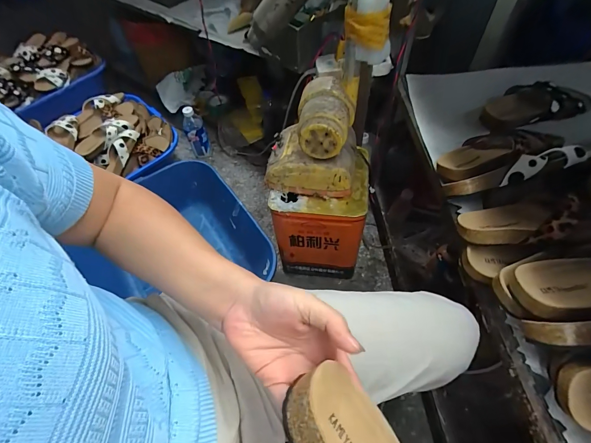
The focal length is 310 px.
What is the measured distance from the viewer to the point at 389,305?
425 mm

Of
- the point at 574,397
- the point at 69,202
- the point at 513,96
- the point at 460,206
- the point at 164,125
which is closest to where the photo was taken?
the point at 69,202

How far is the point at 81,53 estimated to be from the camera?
168.8cm

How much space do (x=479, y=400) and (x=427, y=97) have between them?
0.741 meters

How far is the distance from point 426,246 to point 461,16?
0.682 metres

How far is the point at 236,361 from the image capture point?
0.352 m

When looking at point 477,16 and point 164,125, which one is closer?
point 477,16

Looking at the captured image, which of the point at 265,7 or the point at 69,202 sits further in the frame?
the point at 265,7

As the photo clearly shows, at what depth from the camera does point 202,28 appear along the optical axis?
1.046 meters

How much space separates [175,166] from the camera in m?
1.166

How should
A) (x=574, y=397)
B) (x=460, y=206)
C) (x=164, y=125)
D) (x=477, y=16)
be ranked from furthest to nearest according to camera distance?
(x=164, y=125), (x=477, y=16), (x=460, y=206), (x=574, y=397)

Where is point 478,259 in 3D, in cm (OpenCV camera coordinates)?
(28.1, 5.8, 47.3)

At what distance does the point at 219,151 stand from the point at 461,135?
1070 mm

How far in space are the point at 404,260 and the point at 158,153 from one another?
95.8 centimetres

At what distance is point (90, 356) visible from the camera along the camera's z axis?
0.569 ft

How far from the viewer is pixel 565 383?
1.110 feet

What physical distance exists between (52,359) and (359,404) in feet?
0.635

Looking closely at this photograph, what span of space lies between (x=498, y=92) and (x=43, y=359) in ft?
3.195

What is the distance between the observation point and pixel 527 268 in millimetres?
396

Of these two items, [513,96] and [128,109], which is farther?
[128,109]

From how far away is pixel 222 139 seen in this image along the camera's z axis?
136.7 cm

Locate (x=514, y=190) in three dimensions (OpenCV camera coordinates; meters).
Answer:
(0.353, -0.050, 0.497)

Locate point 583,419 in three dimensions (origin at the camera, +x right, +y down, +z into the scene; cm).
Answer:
(30.4, 20.9, 32.5)
